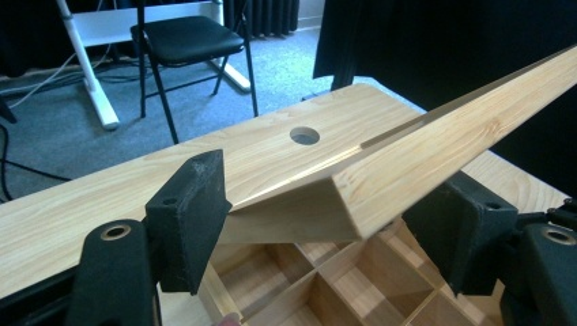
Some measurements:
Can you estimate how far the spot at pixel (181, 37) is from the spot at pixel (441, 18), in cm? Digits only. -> 107.4
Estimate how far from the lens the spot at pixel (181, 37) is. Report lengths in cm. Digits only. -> 115.6
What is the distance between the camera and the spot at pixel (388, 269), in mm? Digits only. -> 275
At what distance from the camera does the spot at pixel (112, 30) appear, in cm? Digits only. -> 148.4
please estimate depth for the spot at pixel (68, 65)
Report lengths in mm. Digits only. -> 1707
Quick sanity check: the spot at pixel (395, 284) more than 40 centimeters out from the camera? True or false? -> false
